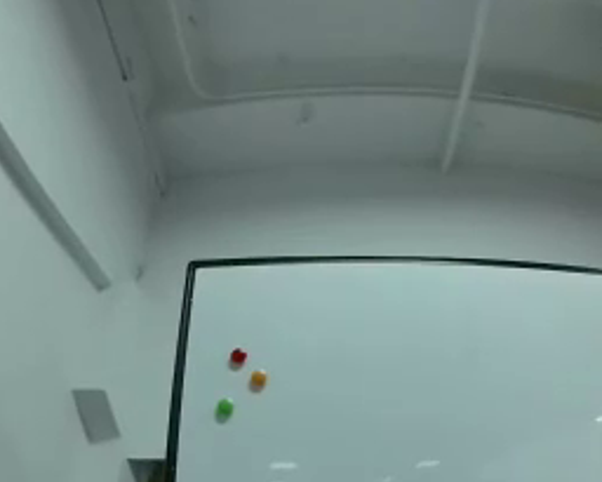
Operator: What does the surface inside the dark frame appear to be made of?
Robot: It appears to be made of a smooth, glossy material, such as coated metal or glass.
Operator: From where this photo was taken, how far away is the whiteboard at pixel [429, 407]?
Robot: 56.2 centimetres
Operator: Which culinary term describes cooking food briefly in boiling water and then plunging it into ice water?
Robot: Blanching
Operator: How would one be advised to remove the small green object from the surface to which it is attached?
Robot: It should be grasped gently by its sides and pulled straight away from the surface to avoid scratching it.
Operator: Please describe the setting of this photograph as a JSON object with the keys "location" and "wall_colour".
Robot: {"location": "indoors", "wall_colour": "white"}
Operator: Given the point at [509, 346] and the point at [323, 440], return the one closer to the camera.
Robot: the point at [323, 440]
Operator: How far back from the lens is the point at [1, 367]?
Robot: 78.2 centimetres
